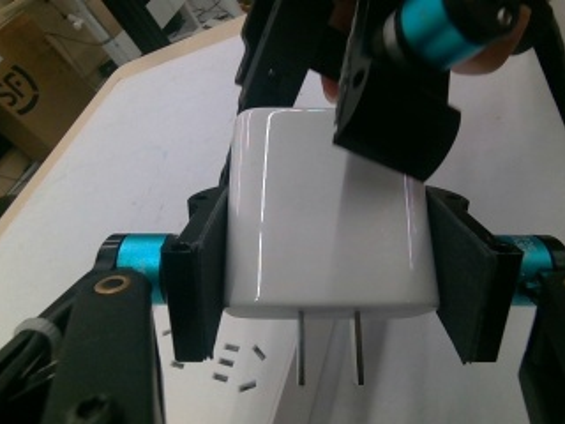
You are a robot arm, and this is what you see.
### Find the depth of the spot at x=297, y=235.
8.9 cm

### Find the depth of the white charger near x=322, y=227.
8.9 cm

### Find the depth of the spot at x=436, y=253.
9.1 cm

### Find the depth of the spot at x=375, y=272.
8.5 cm

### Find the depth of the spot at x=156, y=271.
8.0 cm

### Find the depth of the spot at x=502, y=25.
7.5 cm

